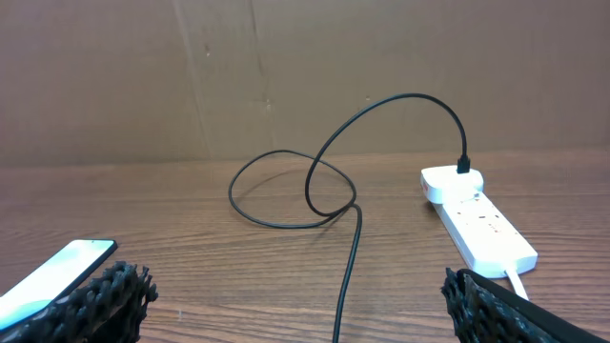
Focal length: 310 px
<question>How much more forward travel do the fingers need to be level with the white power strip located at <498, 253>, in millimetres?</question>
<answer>approximately 175 mm</answer>
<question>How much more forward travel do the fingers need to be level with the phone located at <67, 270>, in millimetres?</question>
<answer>approximately 221 mm</answer>
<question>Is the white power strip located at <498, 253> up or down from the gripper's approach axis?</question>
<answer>down</answer>
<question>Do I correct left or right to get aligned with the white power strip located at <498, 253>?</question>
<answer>right</answer>
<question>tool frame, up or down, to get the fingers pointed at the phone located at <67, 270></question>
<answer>down</answer>
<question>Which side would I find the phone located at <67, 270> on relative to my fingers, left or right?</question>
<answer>left</answer>
